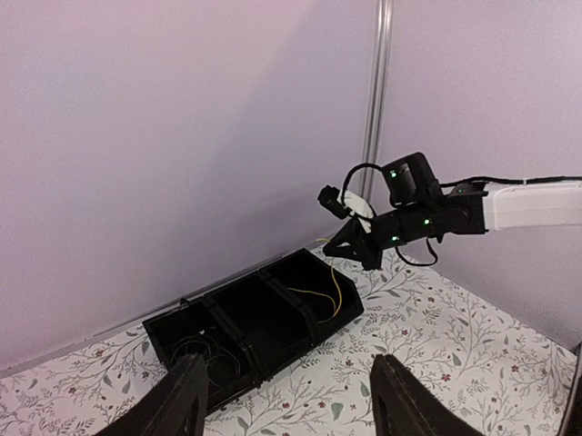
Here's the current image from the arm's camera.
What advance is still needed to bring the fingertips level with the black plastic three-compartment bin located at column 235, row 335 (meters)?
0.260
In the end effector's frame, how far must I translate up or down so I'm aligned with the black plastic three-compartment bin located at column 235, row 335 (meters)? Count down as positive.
0.273
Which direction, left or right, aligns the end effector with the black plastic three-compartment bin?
left
